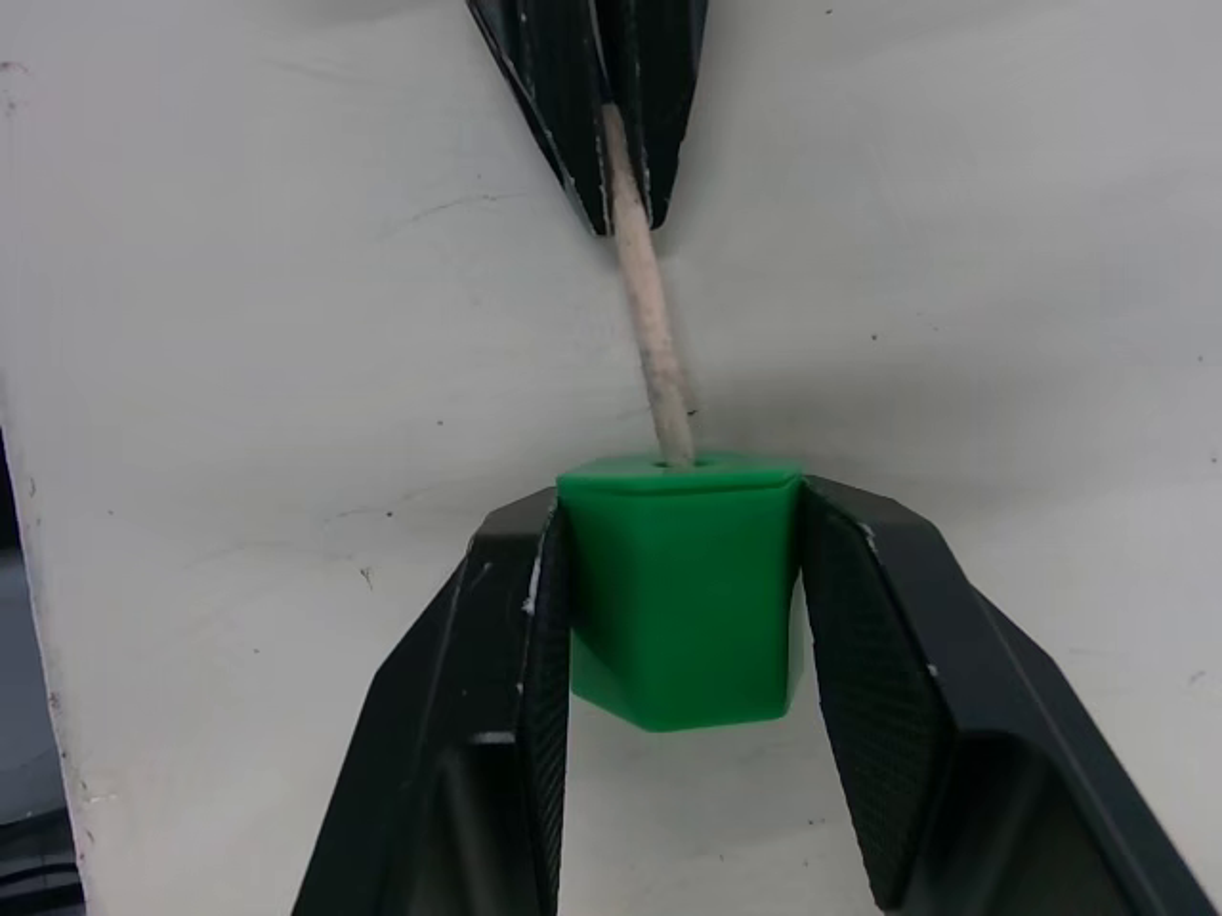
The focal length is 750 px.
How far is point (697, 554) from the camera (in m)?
0.084
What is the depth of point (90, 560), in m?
0.108
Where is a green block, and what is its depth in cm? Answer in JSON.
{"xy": [684, 552], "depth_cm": 8.3}
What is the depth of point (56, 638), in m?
0.108
